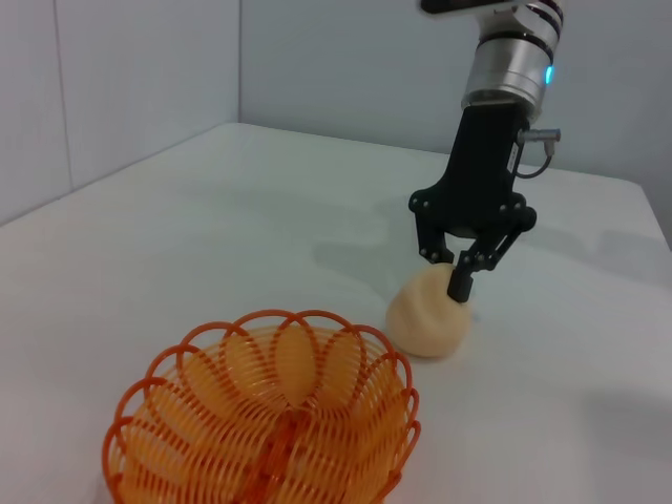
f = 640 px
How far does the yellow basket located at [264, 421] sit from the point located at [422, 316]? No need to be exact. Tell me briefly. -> Estimated: 5 in.
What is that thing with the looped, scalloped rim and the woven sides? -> It's an orange woven basket.
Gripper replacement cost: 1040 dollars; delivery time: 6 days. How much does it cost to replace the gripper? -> 1040 dollars
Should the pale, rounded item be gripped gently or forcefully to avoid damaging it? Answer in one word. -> Gently
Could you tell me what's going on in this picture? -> A robot arm with a black gripper is reaching down to a pale, rounded object on a white surface, with an orange woven basket in the foreground.
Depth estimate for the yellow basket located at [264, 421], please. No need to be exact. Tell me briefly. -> 14 in from the camera.
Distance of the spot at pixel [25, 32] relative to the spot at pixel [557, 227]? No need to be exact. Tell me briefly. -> approx 21 in
